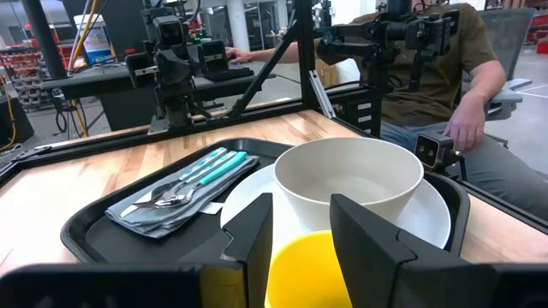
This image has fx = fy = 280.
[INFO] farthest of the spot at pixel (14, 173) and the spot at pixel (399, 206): the spot at pixel (14, 173)
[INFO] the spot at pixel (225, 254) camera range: 61 mm
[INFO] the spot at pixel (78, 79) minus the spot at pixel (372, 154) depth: 570 mm
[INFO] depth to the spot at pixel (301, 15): 717 mm
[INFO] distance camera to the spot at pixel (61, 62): 963 mm
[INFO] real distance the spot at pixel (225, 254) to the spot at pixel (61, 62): 1223 mm
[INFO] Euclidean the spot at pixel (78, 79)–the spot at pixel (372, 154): 1032 mm
